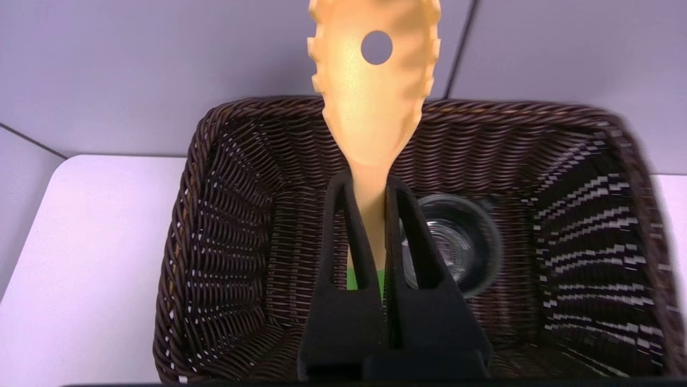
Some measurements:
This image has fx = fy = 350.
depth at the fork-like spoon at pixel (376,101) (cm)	10.6
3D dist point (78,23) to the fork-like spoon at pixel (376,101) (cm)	20.7
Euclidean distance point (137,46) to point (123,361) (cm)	26.1
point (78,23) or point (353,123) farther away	point (78,23)
